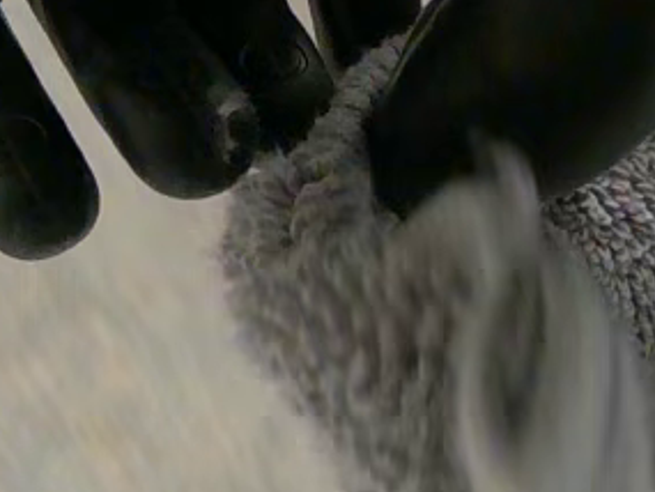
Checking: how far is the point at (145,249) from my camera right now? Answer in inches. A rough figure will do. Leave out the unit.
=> 24
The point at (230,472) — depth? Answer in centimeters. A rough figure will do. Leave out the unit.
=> 64
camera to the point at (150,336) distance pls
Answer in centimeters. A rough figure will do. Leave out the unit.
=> 62
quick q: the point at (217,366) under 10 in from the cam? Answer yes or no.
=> No
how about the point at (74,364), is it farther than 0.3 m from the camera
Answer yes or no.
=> Yes
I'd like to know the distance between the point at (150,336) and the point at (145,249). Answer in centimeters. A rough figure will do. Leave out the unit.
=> 6
